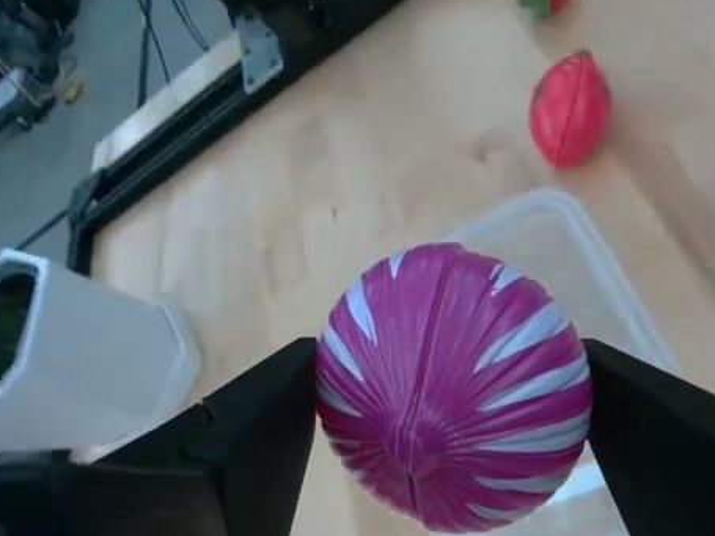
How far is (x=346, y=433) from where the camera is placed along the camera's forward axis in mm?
90

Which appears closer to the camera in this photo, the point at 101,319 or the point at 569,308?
the point at 569,308

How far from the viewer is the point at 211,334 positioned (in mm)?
456

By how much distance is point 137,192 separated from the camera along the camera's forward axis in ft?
2.066

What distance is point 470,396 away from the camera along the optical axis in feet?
0.263

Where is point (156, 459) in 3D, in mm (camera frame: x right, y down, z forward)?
(-23, 22, 61)

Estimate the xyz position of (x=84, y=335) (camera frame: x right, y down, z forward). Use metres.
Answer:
(-0.178, 0.045, 0.350)

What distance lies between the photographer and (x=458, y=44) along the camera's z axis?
42.3 cm

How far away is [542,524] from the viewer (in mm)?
242

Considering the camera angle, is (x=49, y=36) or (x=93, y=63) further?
(x=49, y=36)

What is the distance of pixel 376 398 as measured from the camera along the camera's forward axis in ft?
0.281

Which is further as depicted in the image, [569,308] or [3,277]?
[3,277]

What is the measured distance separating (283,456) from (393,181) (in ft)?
1.102

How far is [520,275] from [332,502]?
273 mm

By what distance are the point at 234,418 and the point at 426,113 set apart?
1.235 ft

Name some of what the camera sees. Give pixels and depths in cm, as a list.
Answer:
- magenta white-striped toy onion (450, 382): 8.1 cm

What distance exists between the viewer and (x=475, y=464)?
0.267 ft

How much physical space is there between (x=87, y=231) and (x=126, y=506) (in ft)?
2.252
